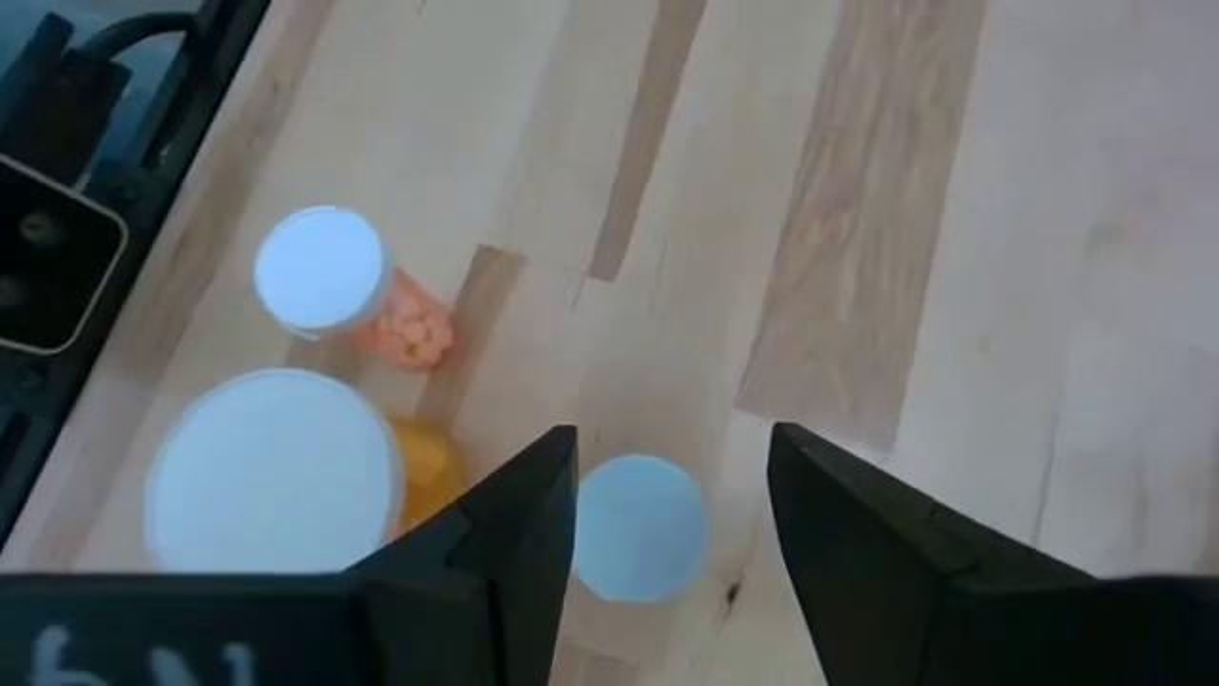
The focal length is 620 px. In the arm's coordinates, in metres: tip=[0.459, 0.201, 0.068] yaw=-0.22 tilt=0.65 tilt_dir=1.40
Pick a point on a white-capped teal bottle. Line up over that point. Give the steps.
White-capped teal bottle: pixel (639, 528)
Going straight down, the gripper lands at: (679, 455)
Error right in the image ~ -0.007 m
Error up in the image ~ -0.013 m
Image right, in the arm's axes = (cos(yaw), sin(yaw)) = (cos(-0.22), sin(-0.22)) = (0.976, -0.218)
Image up, in the arm's axes = (-sin(yaw), cos(yaw)) = (0.218, 0.976)
Move = error right * image right + error up * image up = -0.007 * (0.976, -0.218) + (-0.013) * (0.218, 0.976) = (-0.010, -0.011) m
Target = tip + move = (0.459, 0.201) + (-0.010, -0.011) = (0.449, 0.190) m
Distance to move = sqrt((-0.010)**2 + (-0.011)**2) = 0.015 m
Lined up before moving (within 0.02 m)? 0.015 < 0.02, so yes
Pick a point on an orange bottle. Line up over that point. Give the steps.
Orange bottle: pixel (288, 469)
Going straight down, the gripper lands at: (679, 455)
Error right in the image ~ -0.070 m
Error up in the image ~ -0.003 m
Image right, in the arm's axes = (cos(yaw), sin(yaw)) = (cos(-0.22), sin(-0.22)) = (0.976, -0.218)
Image up, in the arm's axes = (-sin(yaw), cos(yaw)) = (0.218, 0.976)
Move = error right * image right + error up * image up = -0.070 * (0.976, -0.218) + (-0.003) * (0.218, 0.976) = (-0.069, 0.012) m
Target = tip + move = (0.459, 0.201) + (-0.069, 0.012) = (0.390, 0.213) m
Distance to move = sqrt((-0.069)**2 + 0.012**2) = 0.070 m
Lined up before moving (within 0.02 m)? 0.070 >= 0.02, so no
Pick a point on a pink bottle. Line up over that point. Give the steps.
Pink bottle: pixel (345, 286)
Going straight down, the gripper lands at: (679, 455)
Error right in the image ~ -0.066 m
Error up in the image ~ 0.033 m
Image right, in the arm's axes = (cos(yaw), sin(yaw)) = (cos(-0.22), sin(-0.22)) = (0.976, -0.218)
Image up, in the arm's axes = (-sin(yaw), cos(yaw)) = (0.218, 0.976)
Move = error right * image right + error up * image up = -0.066 * (0.976, -0.218) + 0.033 * (0.218, 0.976) = (-0.057, 0.047) m
Target = tip + move = (0.459, 0.201) + (-0.057, 0.047) = (0.402, 0.248) m
Distance to move = sqrt((-0.057)**2 + 0.047**2) = 0.074 m
Lined up before moving (within 0.02 m)? 0.074 >= 0.02, so no
